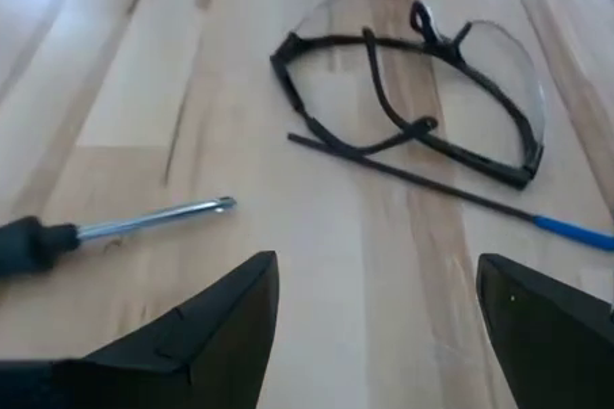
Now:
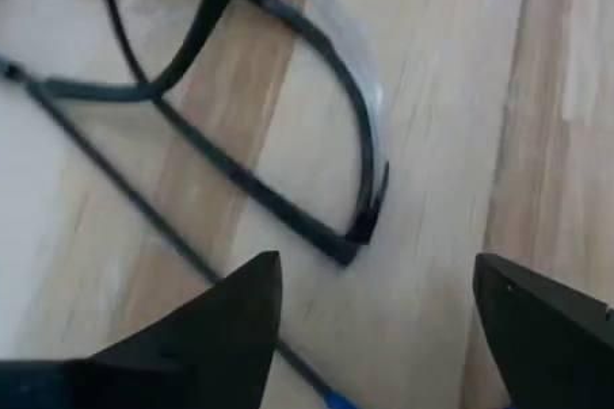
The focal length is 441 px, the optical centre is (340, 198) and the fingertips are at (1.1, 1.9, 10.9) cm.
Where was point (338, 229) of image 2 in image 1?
[515, 166]
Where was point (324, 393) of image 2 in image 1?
[533, 220]
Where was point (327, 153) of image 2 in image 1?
[497, 139]
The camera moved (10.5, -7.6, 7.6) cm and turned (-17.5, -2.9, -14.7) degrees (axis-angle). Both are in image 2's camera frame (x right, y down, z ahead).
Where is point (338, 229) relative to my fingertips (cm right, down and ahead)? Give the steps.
In image 1: (515, 166)
Lens distortion: small
Corrected for the turn = (515, 166) rotated by (17.5, 2.9, 14.7) degrees = (573, 76)
Disparity in x = 573 - 338 = 235 px
Pixels from centre = 573 - 340 = 233 px
Depth = (focal length * move right - pixels from centre * move ahead) / disparity = (441 * 10.5 - 233 * 7.6) / 235 = (4630.5 - 1770.8) / 235 = 2859.7 / 235 = 12.2 cm
Right of the camera = (x - centre x) * depth / focal length = (338 - 340) * 12.2 / 441 = -0.1 cm
Down from the camera = (y - centre y) * depth / focal length = (229 - 198) * 12.2 / 441 = 0.9 cm
From the fingertips = (right, down, depth) - fingertips = (-0.1, 0.9, 12.2) - (1.1, 1.9, 10.9) = (-1.2, -1.0, 1.3) cm
Between the fingers? no
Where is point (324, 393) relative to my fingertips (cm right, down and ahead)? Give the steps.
In image 1: (533, 220)
Lens distortion: small
Corrected for the turn = (533, 220) rotated by (17.5, 2.9, 14.7) degrees = (568, 137)
Disparity in y = 137 - 393 = -256 px
Pixels from centre = 137 - 198 = -61 px
Depth = (focal length * move down - pixels from centre * move ahead) / disparity = (441 * (-7.6) - (-61) * 7.6) / (-256) = (-3351.6 - (-463.6)) / (-256) = -2888 / (-256) = 11.3 cm
Right of the camera = (x - centre x) * depth / focal length = (324 - 340) * 11.3 / 441 = -0.4 cm
Down from the camera = (y - centre y) * depth / focal length = (393 - 198) * 11.3 / 441 = 5.0 cm
From the fingertips = (right, down, depth) - fingertips = (-0.4, 5.0, 11.3) - (1.1, 1.9, 10.9) = (-1.5, 3.1, 0.4) cm
Between the fingers? no
